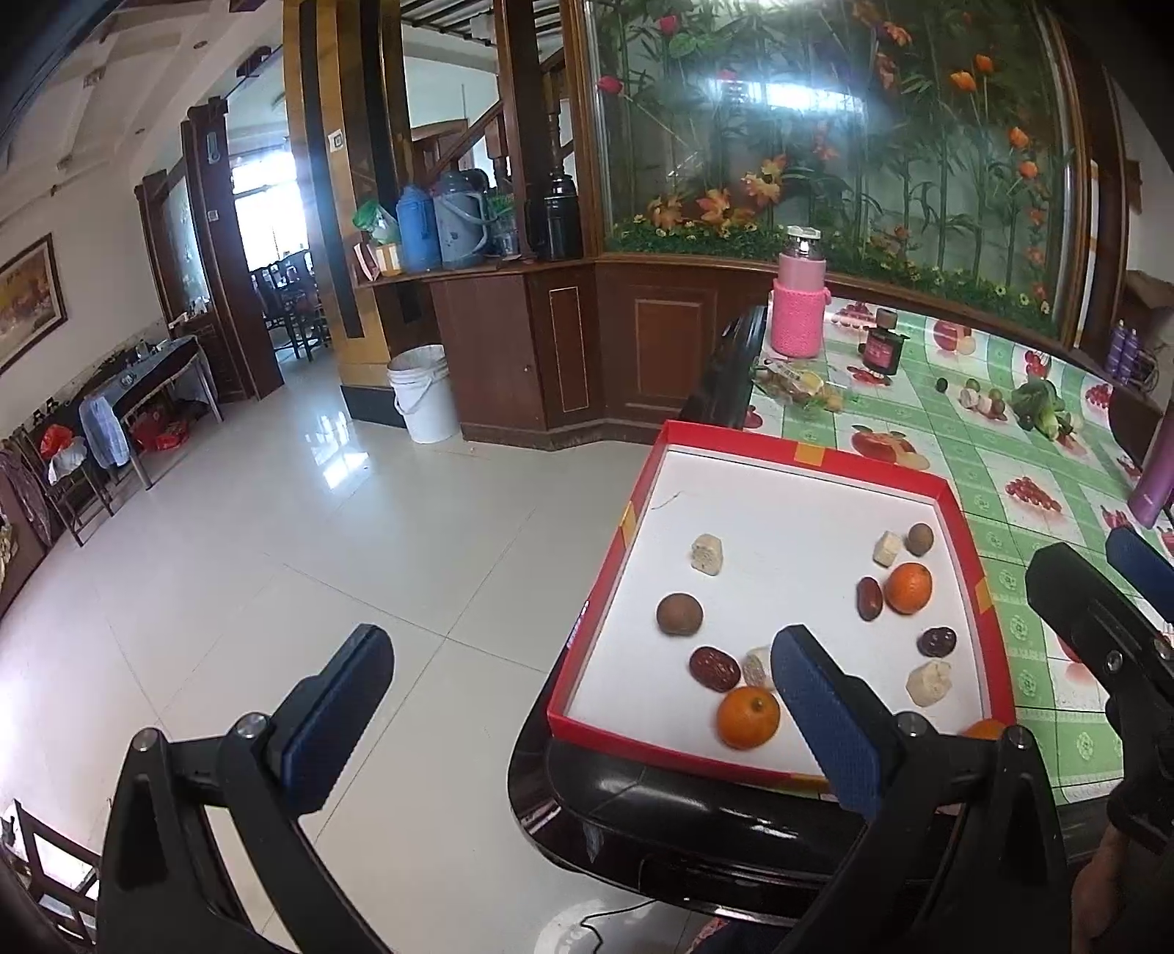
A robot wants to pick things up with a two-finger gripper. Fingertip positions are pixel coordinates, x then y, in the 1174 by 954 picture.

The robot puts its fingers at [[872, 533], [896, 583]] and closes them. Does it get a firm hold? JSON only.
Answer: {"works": false, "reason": "blocked"}

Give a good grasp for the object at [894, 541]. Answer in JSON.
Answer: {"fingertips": [[861, 543], [905, 570]]}

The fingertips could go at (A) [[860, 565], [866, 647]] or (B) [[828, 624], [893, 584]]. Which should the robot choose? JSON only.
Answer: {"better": "A", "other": "blocked"}

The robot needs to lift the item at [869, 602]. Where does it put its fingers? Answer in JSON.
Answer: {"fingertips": [[850, 565], [878, 646]]}

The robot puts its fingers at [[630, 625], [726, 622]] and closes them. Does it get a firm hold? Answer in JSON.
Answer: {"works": true}

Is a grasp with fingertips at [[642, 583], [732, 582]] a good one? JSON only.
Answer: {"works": false, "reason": "misses"}

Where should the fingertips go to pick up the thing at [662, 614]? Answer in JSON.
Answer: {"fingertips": [[635, 648], [714, 597]]}

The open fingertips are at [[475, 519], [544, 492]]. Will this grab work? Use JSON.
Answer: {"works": false, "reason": "misses"}

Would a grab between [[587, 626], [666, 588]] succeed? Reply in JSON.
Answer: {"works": false, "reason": "finger_hits_object"}

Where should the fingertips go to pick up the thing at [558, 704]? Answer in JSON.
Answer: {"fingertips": [[533, 682], [612, 655]]}

